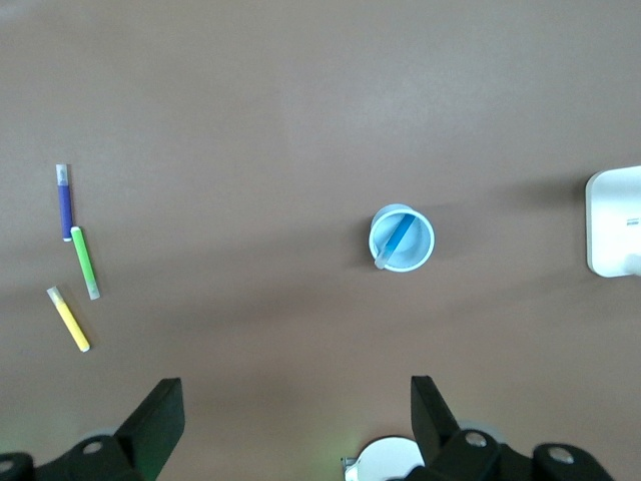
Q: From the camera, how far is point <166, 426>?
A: 133 mm.
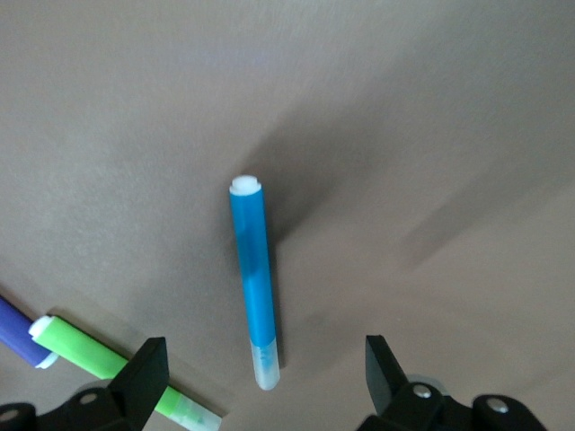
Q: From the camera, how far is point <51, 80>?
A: 154 mm.
